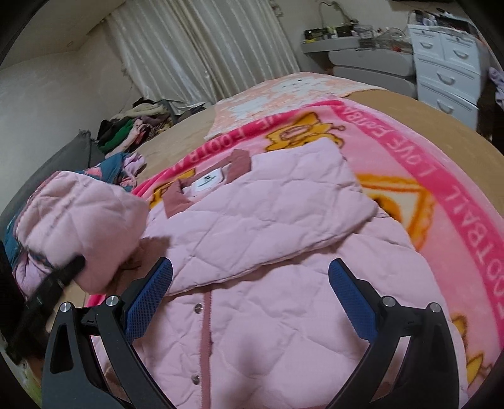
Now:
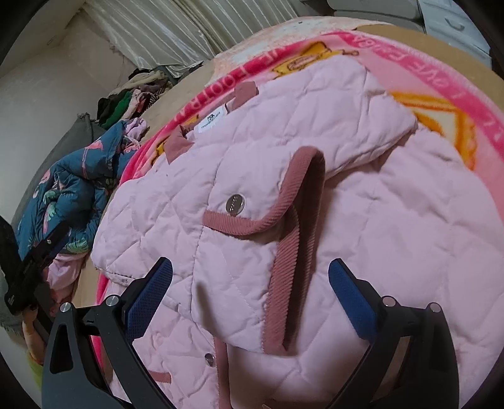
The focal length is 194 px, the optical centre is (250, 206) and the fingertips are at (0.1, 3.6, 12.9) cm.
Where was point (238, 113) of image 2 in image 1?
[233, 187]
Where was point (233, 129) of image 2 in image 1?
[227, 201]
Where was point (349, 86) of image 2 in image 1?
[324, 179]
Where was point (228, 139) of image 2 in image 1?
[222, 210]
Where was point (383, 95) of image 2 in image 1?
[351, 186]
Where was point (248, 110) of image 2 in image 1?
[241, 186]
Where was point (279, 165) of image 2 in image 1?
[258, 245]
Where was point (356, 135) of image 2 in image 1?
[320, 225]
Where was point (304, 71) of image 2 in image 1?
[291, 153]
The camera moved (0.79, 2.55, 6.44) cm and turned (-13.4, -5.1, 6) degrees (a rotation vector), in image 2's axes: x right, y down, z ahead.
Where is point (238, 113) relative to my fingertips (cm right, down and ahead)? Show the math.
Match in image 1: (233, 187)
Lens distortion: too large to triangulate
Estimated depth ≈ 24.7 cm
Right of the camera ≈ -1.6 cm
Down from the camera ≈ -13.0 cm
Offset = (right, down, depth) - fingertips = (-1.6, -13.0, 24.7) - (0.1, 3.6, 12.9) = (-1.7, -16.6, 11.8) cm
Is that point where the fingertips would close? no
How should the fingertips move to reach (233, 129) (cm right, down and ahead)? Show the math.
Match in image 1: (227, 201)
Lens distortion: too large to triangulate
Estimated depth ≈ 23.3 cm
Right of the camera ≈ -2.2 cm
Down from the camera ≈ -9.9 cm
Offset = (right, down, depth) - fingertips = (-2.2, -9.9, 23.3) - (0.1, 3.6, 12.9) = (-2.3, -13.5, 10.4) cm
Is that point where the fingertips would close? no
